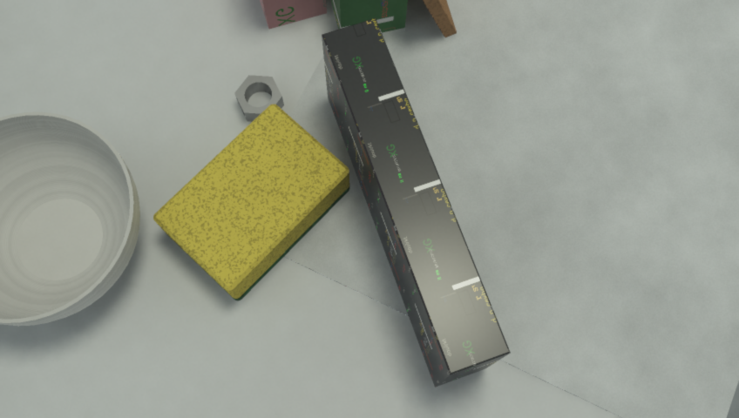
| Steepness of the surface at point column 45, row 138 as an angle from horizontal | 68° |
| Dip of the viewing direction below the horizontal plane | 73° |
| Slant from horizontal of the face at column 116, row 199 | 43° |
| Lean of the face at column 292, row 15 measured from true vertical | 0° |
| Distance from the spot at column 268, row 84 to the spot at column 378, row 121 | 10.9cm |
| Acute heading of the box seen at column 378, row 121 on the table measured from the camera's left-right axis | 71° |
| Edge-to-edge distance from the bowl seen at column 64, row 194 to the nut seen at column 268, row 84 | 7.9cm |
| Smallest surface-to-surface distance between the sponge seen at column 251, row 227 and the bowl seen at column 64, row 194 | 0.7cm |
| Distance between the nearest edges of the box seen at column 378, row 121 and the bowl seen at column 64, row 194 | 12.2cm |
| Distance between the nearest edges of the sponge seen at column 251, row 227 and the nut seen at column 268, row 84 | 0.5cm |
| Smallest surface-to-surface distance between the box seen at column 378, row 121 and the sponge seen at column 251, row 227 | 0.6cm |
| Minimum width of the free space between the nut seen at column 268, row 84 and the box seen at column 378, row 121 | 2.8cm |
